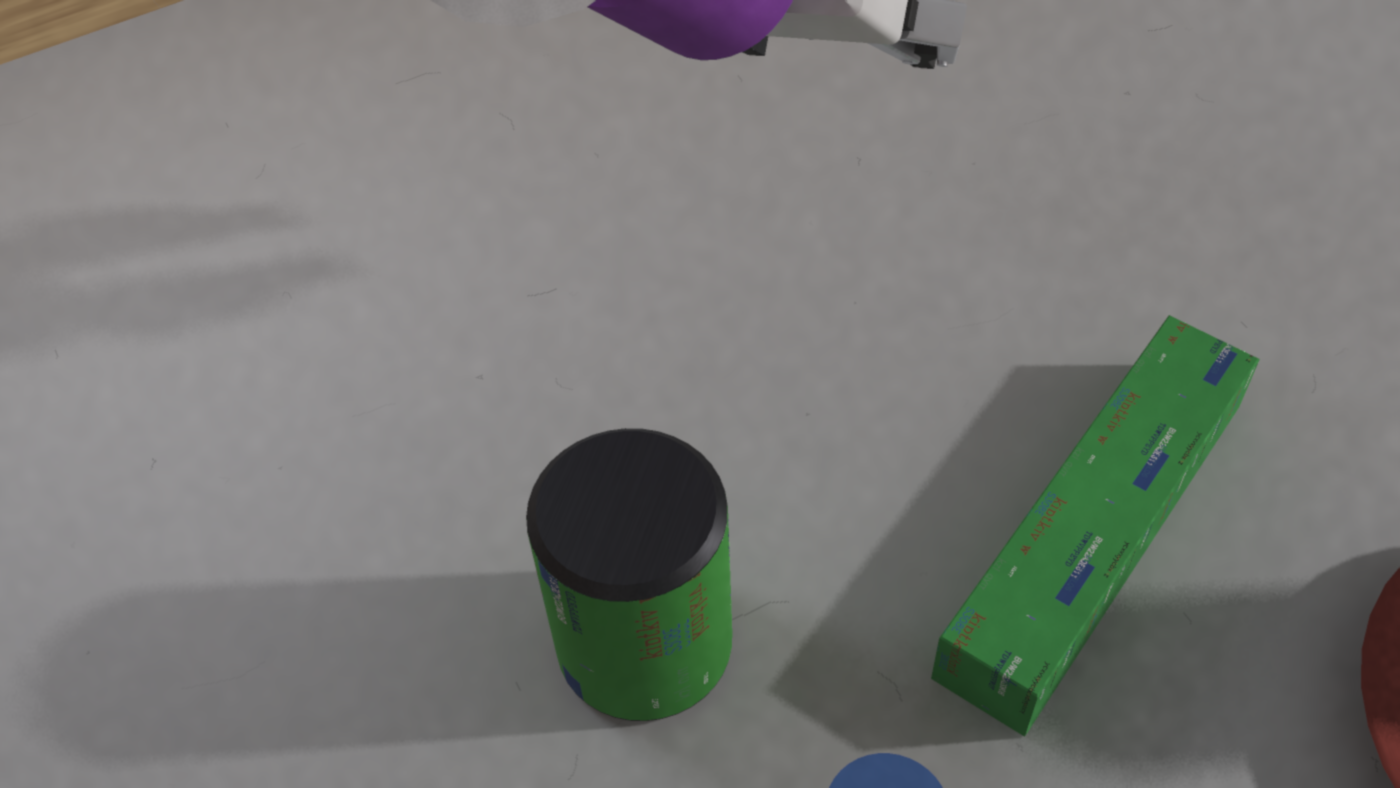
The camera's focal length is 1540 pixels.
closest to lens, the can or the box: The can
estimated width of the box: 4.7 centimetres
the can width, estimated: 7.1 centimetres
